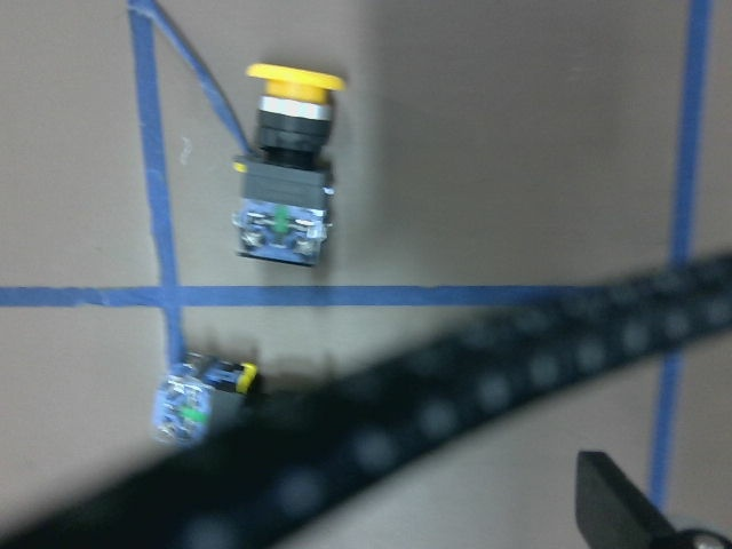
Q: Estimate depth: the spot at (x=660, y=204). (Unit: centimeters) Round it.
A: 25cm
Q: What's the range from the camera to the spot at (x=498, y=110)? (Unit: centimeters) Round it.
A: 24cm
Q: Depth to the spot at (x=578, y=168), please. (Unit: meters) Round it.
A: 0.24m
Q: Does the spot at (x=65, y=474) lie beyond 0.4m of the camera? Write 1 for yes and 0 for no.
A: 0
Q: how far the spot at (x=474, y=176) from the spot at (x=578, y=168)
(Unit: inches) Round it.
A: 2in
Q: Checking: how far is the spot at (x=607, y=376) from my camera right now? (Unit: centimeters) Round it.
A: 27cm
